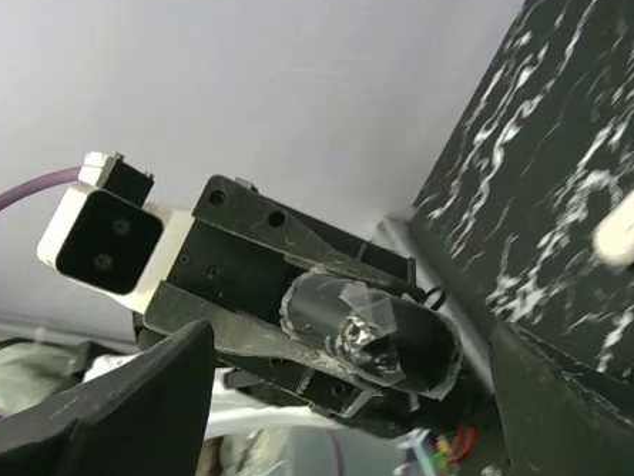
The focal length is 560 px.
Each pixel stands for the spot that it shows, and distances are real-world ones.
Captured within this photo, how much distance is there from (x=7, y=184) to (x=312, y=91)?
1.192 feet

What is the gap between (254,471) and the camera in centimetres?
93.6

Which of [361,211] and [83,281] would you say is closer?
[83,281]

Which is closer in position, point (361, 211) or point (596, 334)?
point (596, 334)

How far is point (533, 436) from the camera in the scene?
10.8cm

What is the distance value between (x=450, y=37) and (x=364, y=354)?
595 millimetres

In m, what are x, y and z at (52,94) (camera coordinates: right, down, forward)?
(-0.281, -0.152, 0.616)

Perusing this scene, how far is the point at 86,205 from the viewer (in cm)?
25.0

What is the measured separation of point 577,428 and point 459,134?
605mm

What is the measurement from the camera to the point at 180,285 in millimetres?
257

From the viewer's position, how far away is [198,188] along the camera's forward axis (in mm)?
703

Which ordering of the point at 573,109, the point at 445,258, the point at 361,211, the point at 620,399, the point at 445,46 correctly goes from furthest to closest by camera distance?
the point at 361,211 > the point at 445,46 > the point at 445,258 > the point at 573,109 > the point at 620,399

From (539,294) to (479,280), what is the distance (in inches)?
3.31

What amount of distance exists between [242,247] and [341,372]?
88 mm

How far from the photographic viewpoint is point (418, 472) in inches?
21.79

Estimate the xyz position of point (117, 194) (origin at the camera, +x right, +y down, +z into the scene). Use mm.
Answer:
(-93, -20, 267)

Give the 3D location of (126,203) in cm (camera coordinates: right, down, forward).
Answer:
(-8.7, -1.6, 26.3)

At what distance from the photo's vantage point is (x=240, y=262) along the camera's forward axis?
25.6 centimetres

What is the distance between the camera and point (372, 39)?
2.117 feet

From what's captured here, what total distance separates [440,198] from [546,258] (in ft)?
0.650

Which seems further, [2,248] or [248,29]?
[2,248]

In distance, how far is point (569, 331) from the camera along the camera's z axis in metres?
0.432

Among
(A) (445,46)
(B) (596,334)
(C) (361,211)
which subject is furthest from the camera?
(C) (361,211)
